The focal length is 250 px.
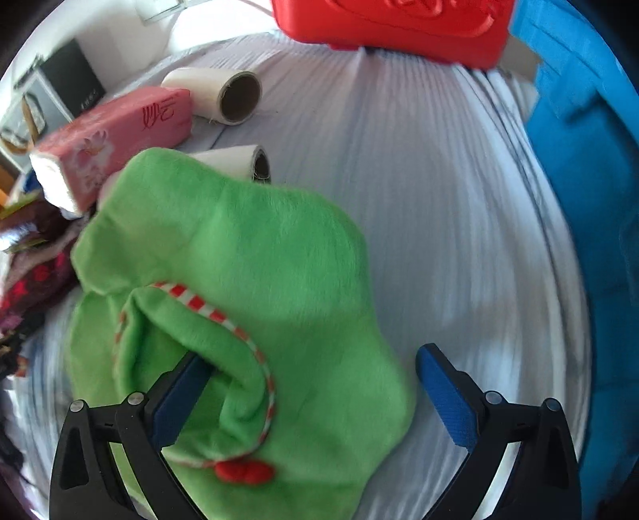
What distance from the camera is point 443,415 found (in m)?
0.07

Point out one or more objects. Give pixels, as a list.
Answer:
- green plush sock (260, 260)

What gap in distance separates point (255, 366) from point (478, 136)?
0.24 metres

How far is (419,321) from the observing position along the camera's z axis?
11.3 cm

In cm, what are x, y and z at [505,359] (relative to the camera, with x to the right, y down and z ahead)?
(10.8, 4.9, 10.2)

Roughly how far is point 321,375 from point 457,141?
193 millimetres

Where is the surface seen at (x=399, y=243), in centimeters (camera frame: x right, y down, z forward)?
(4.5, -1.5, 12.6)

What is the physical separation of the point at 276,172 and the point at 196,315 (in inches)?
3.86

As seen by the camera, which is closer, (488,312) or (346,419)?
(346,419)

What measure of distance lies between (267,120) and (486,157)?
0.582 ft

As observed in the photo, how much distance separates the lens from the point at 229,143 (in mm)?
153

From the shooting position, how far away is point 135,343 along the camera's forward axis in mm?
88

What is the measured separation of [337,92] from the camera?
0.17m

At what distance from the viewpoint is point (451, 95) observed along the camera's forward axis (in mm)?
177

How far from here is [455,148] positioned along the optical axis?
0.493 feet

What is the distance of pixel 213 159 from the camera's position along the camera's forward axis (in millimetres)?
100

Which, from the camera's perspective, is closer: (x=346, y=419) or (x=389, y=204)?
(x=346, y=419)
